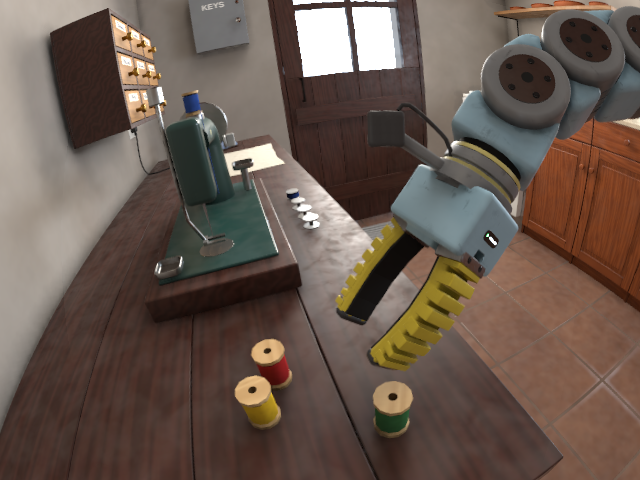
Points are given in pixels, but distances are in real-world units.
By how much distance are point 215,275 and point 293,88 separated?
67.12 inches

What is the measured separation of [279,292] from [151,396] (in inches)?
8.68

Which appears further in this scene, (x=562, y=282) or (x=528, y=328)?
(x=562, y=282)

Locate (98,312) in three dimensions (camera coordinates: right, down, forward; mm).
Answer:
(-364, 119, 448)

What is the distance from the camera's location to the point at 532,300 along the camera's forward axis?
4.507 ft

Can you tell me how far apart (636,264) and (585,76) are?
5.404 feet

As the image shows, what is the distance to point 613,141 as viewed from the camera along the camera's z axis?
42.13 inches

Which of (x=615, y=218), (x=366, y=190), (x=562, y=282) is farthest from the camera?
(x=366, y=190)

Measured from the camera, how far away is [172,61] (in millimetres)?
1565

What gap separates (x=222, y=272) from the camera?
438mm

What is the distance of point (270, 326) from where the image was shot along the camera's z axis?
0.391m

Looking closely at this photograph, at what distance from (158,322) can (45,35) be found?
75.9cm

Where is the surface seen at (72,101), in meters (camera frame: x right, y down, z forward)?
(-0.601, -0.336, 0.592)

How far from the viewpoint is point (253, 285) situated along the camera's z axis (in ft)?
1.414

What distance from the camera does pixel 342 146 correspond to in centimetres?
209.1

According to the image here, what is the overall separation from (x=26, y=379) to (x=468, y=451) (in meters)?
0.560

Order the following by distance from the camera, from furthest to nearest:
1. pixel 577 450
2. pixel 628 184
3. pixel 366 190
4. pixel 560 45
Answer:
pixel 366 190 → pixel 628 184 → pixel 577 450 → pixel 560 45

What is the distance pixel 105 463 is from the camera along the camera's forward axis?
0.223 metres

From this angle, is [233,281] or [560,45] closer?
[560,45]

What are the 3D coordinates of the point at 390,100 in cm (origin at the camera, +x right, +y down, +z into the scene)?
(46.8, -92.6, 202.0)

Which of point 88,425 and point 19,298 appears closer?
point 88,425

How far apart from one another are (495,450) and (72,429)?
0.429 metres

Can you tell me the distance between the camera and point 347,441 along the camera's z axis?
24.6cm
